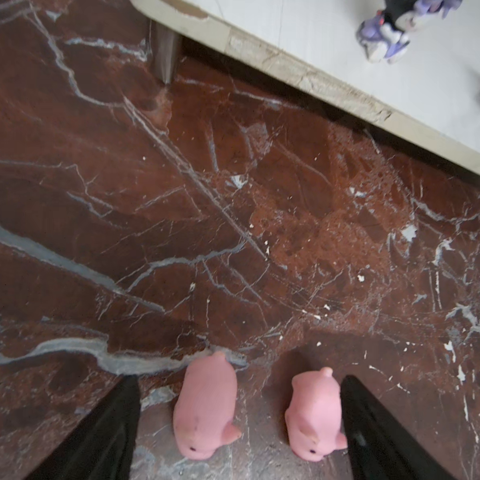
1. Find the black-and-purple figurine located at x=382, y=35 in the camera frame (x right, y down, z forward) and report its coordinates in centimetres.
[8.9, -12.1, 17.3]
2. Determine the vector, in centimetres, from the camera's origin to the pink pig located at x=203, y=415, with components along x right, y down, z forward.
[-2.0, 8.1, 13.1]
